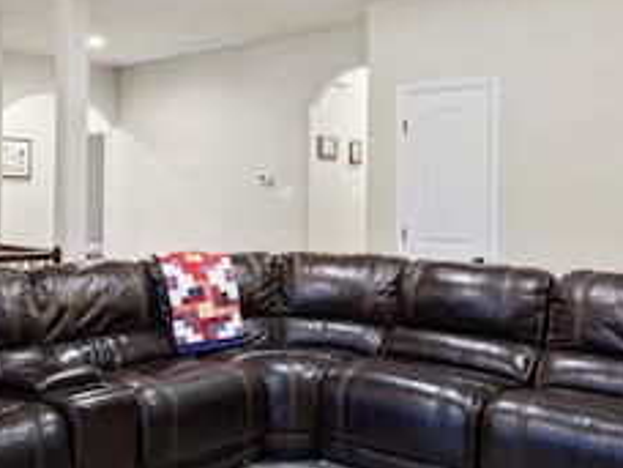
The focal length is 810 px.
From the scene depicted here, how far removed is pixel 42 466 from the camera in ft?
9.61

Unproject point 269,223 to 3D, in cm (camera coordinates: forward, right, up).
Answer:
(761, -43, 11)

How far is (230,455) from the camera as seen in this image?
3.85 m

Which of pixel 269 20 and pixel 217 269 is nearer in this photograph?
pixel 217 269

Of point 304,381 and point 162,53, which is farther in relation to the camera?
point 162,53

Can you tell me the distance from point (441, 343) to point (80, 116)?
9.19 ft

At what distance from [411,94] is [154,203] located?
3.78 metres

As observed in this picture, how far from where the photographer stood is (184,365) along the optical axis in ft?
13.0

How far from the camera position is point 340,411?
4006mm

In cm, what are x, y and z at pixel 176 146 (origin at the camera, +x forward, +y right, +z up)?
(830, -144, 92)

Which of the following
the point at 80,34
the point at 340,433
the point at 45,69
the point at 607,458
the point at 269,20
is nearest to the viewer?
the point at 607,458

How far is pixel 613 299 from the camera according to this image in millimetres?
3895

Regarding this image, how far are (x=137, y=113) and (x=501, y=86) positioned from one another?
4.56 metres

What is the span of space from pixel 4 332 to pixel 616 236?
11.3 ft

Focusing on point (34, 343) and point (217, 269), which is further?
point (217, 269)

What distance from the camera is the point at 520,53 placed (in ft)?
17.1

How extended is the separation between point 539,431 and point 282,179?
4.39m

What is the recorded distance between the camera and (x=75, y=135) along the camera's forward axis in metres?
5.33

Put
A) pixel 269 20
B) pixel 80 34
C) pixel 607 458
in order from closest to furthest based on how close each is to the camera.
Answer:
pixel 607 458, pixel 80 34, pixel 269 20

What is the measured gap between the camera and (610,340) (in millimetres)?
3856

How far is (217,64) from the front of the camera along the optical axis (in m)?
7.90

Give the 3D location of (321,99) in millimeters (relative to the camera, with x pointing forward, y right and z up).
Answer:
(7344, 54, 1223)

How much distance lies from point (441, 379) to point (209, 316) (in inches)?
49.6
